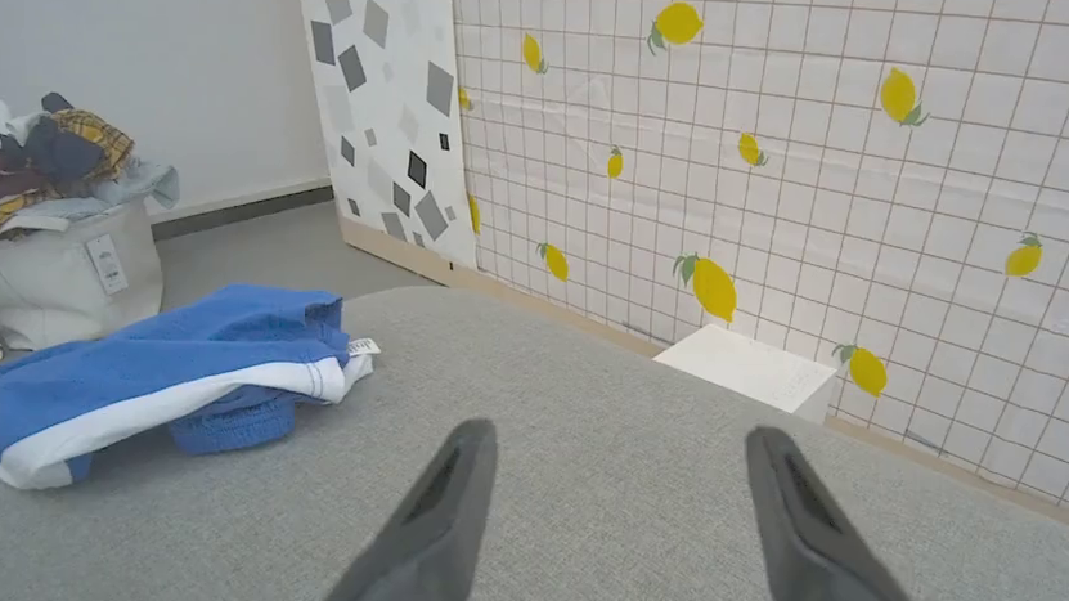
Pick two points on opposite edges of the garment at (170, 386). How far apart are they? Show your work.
Actual size ≈ 8.6 cm
Edge pixels: (147, 318), (194, 454)
Size in the image = √((194 − 147)² + (454 − 318)²) = 144 px
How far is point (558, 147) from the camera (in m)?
1.071
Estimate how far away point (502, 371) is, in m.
0.453
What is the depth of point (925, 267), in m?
0.773
